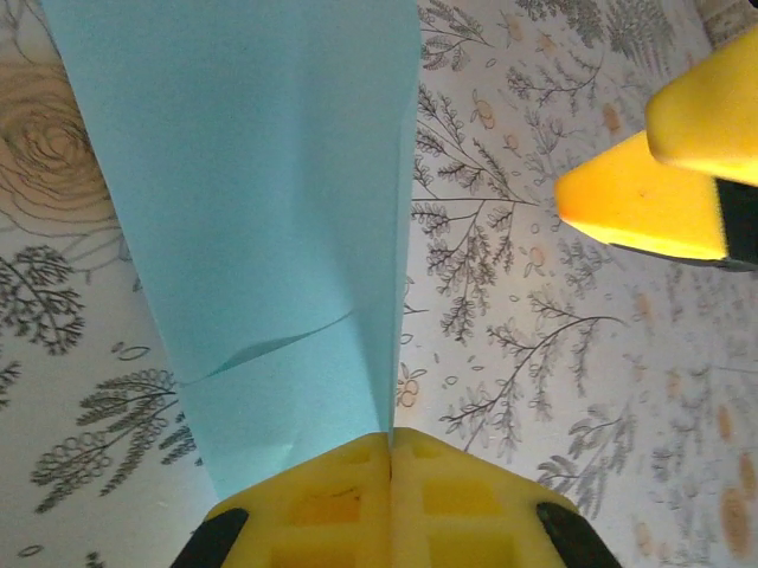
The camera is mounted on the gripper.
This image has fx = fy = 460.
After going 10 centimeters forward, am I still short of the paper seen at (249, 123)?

No

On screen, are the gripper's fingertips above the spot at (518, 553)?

Yes

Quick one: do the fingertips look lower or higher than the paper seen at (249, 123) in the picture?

Lower

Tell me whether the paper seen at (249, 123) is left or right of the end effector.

Left

